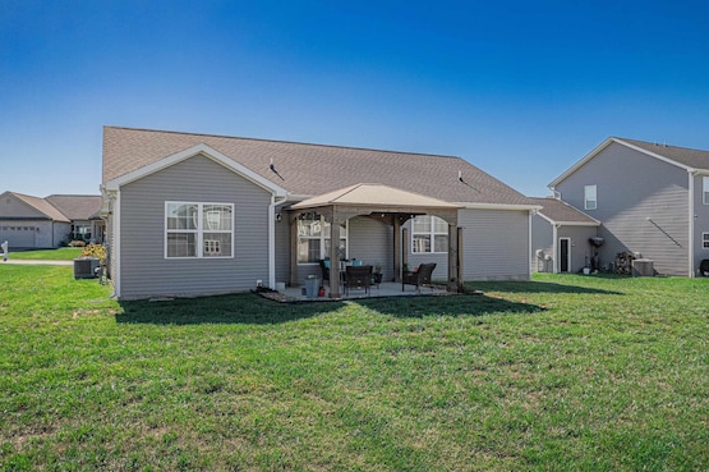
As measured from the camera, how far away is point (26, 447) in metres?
4.25

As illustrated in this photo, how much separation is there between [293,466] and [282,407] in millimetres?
1128

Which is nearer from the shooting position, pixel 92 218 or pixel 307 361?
pixel 307 361

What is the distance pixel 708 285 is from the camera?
1757 cm

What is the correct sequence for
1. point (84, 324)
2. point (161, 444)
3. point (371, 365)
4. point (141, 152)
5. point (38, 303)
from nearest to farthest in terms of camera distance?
point (161, 444)
point (371, 365)
point (84, 324)
point (38, 303)
point (141, 152)

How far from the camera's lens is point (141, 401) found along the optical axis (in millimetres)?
5212

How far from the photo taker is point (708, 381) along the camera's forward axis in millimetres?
6022

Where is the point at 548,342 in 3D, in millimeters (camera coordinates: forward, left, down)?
(7766, -3054, 1666)

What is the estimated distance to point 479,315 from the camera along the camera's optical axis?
993 cm

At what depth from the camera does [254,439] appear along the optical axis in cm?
443

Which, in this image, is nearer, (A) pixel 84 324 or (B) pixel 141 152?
(A) pixel 84 324

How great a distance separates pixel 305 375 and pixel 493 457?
256cm

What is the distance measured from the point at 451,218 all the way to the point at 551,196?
688 inches

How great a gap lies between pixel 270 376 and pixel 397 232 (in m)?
11.0

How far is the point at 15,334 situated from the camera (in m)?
8.07

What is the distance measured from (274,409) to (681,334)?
24.2 ft

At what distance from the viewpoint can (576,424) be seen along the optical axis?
15.7 ft

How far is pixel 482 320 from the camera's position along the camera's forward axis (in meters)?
9.38

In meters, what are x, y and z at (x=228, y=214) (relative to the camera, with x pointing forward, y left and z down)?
(13.07, 3.26, -0.56)

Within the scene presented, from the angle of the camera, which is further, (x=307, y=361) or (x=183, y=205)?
(x=183, y=205)

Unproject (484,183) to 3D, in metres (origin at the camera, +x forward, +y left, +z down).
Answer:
(20.24, -5.33, -2.14)

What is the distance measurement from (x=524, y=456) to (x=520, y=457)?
0.13 feet

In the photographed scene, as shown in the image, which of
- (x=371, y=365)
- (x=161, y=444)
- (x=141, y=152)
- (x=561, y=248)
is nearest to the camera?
(x=161, y=444)
